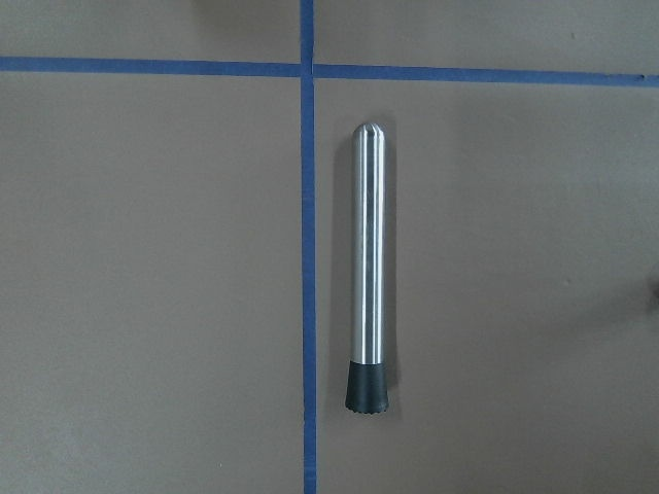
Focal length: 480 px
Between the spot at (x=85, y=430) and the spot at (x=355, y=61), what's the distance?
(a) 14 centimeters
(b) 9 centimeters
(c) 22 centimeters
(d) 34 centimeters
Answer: (d)
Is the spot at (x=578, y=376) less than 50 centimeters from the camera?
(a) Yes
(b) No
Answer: (a)
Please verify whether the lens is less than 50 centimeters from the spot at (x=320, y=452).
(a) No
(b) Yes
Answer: (b)
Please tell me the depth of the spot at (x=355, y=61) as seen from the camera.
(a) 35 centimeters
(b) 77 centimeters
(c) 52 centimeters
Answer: (a)
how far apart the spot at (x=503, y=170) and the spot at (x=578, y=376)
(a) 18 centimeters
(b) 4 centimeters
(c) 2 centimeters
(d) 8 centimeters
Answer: (a)
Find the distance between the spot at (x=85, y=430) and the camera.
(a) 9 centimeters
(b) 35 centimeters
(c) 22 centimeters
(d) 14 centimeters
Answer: (b)
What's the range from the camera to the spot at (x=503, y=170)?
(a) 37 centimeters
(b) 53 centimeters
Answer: (a)
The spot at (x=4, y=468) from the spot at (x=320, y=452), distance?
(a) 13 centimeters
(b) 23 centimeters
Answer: (b)
